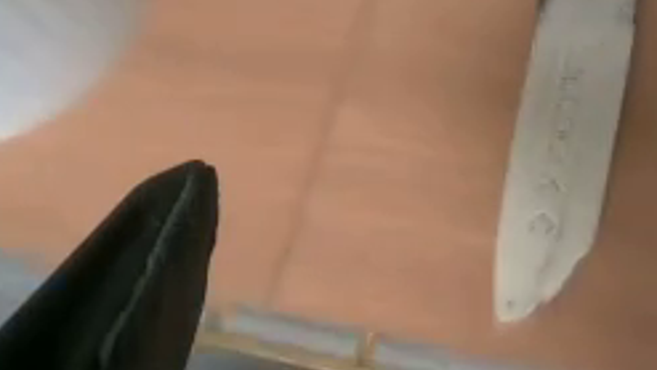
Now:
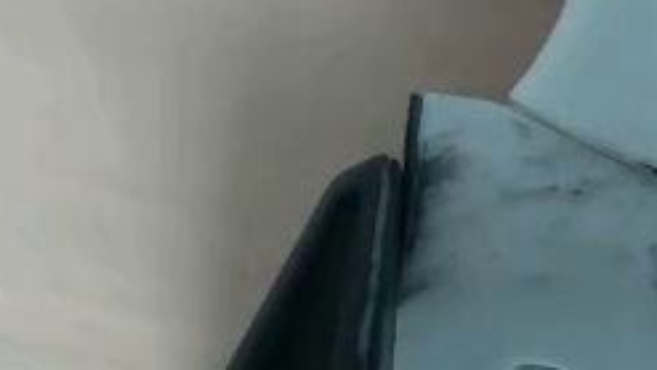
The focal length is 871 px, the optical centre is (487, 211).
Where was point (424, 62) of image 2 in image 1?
out of view
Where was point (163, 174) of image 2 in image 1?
[442, 1]
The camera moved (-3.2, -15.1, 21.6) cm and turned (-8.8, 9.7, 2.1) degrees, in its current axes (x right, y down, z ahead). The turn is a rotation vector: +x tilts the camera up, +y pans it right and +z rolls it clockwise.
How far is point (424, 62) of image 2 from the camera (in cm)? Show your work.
In image 1: out of view, so can't triangulate
Depth: about 16.7 cm
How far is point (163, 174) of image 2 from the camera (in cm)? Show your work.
In image 1: (442, 1)
Lens distortion: small
With the camera's turn undone = (442, 1) rotated by (8.8, -9.7, -2.1) degrees = (274, -150)
Shift in y = -150 - 174 = -324 px
Pixels from centre = -150 - 211 = -361 px
Depth = (focal length * move down - pixels from centre * move ahead) / shift = (871 * (-15.1) - (-361) * 21.6) / (-324) = (-13152.1 - (-7797.6)) / (-324) = -5354.5 / (-324) = 16.5 cm
